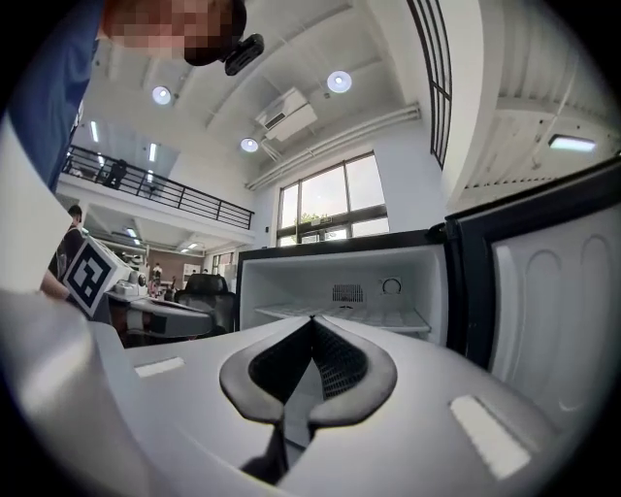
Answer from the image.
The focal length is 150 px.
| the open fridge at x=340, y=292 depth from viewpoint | 1.3 feet. |
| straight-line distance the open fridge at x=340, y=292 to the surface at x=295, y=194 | 16.4 feet. |
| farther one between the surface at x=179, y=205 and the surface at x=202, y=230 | The surface at x=202, y=230. |
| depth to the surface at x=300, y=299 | 1.5 feet. |
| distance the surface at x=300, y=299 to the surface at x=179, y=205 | 16.4 feet. |
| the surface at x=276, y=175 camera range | 16.3 feet. |
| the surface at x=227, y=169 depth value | 15.0 feet. |
